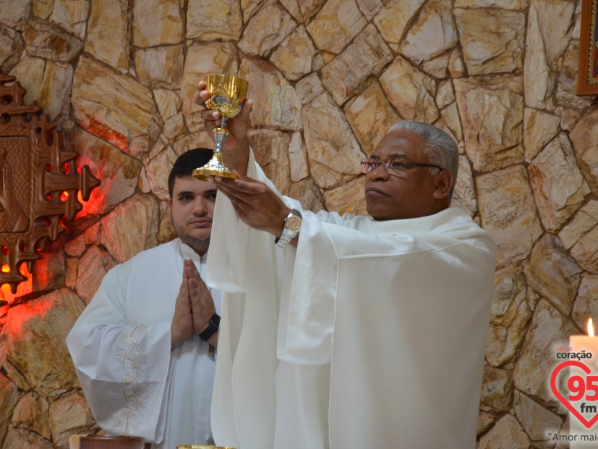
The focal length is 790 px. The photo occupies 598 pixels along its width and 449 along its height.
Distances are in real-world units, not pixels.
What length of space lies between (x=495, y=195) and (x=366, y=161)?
1.23 metres

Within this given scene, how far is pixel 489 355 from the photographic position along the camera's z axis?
14.0 ft

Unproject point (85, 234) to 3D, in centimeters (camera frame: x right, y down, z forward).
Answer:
(-140, 6, 518)

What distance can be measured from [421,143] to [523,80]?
1.23 meters

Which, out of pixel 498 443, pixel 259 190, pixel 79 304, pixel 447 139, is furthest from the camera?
pixel 79 304

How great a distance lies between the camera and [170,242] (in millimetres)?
4663

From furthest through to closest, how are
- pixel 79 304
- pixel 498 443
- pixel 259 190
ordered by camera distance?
1. pixel 79 304
2. pixel 498 443
3. pixel 259 190

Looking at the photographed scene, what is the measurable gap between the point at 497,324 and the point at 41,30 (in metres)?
3.57

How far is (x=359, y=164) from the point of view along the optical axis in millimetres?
4668

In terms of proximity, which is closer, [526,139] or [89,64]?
[526,139]

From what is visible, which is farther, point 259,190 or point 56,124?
point 56,124

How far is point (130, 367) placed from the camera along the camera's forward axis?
410 centimetres

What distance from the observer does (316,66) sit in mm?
4868

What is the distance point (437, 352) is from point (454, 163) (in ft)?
3.18

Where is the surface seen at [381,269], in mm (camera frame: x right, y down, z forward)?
(298, 161, 2846)

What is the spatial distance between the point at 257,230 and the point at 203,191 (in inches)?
58.6

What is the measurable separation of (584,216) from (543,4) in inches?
47.6

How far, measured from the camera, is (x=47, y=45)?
535 cm

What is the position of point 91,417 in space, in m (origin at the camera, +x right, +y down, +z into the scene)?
(-1.30, 1.20, 4.94)

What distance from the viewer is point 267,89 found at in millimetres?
4934

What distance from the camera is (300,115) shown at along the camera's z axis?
486 cm

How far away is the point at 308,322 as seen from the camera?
8.78 ft

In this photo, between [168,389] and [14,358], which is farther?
[14,358]
